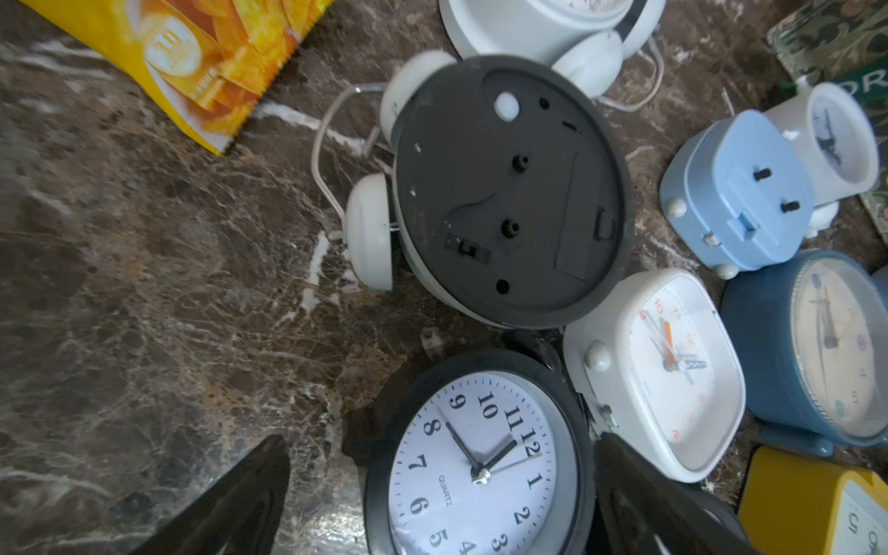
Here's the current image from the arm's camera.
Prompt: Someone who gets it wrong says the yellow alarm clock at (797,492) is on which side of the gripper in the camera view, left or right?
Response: left

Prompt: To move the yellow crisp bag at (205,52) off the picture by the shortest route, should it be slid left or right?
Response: left

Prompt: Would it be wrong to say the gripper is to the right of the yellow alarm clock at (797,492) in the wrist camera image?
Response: yes

